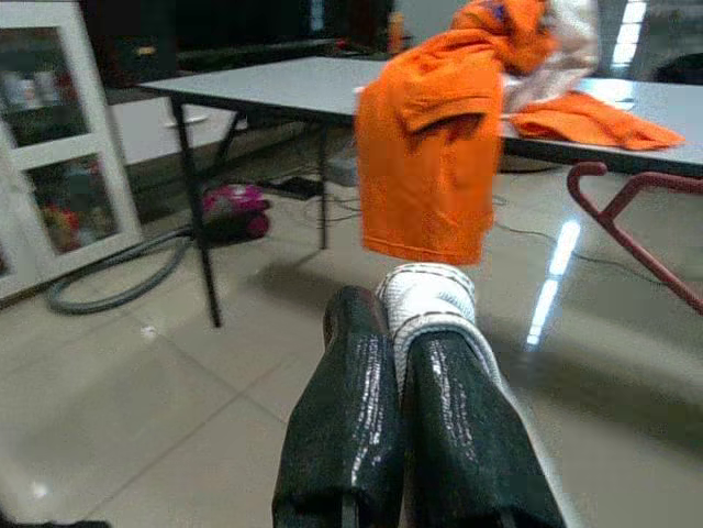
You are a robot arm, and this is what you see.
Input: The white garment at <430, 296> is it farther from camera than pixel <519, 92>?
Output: no
